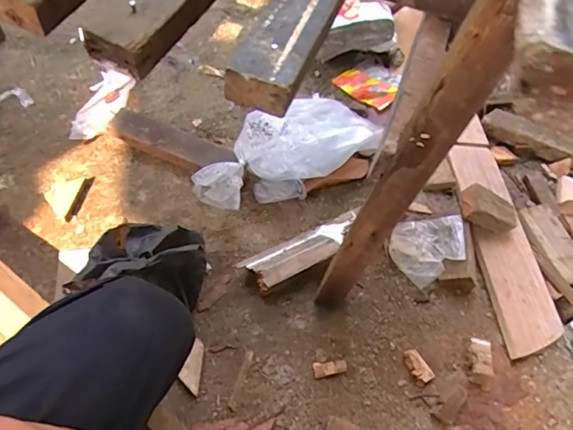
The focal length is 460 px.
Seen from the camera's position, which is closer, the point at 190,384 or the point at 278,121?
the point at 190,384

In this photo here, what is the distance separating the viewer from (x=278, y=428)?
2.105 feet

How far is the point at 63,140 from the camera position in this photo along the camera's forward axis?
2.856ft

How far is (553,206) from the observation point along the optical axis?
2.981 feet

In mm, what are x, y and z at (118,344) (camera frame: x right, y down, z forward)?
(-148, 114, 407)

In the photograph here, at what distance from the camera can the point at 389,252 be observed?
2.653ft

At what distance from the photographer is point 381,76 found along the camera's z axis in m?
1.09

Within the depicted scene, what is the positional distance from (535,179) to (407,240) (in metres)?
0.33

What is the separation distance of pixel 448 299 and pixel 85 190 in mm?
656

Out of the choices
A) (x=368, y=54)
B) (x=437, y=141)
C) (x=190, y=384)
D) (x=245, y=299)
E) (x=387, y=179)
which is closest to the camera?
(x=437, y=141)

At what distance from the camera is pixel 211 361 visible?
0.68 meters

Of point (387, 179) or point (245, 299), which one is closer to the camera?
point (387, 179)

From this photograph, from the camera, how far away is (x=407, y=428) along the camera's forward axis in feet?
2.18

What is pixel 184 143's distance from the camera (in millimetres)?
877

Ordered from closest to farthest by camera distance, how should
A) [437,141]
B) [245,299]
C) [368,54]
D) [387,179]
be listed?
[437,141] < [387,179] < [245,299] < [368,54]

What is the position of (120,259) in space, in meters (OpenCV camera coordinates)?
(-0.227, 0.061, 0.631)

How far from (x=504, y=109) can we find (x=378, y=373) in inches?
27.73

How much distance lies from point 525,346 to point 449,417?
0.609ft

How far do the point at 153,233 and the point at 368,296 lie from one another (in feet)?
1.19

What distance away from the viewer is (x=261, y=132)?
804 millimetres

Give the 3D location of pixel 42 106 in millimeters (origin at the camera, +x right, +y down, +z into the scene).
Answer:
(-476, -212, 900)

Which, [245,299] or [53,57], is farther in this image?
[53,57]

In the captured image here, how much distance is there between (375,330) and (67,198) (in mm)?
566
